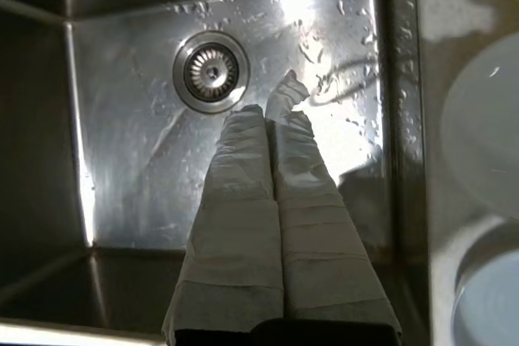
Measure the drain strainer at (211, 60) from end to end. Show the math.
True size ≈ 11.6 cm
Endpoints: (211, 32), (211, 112)
Size in pixels = 112 − 32 = 80 px
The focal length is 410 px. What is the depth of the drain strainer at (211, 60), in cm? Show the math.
Depth = focal length × true size ÷ size in pixels = 410 × 11.6 ÷ 80 = 59.5 cm
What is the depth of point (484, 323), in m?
0.315
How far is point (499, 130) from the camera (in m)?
0.295
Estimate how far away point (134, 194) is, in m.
0.664
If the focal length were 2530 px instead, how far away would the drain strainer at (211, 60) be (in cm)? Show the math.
Depth = focal length × true size ÷ size in pixels = 2530 × 11.6 ÷ 80 = 366.9 cm
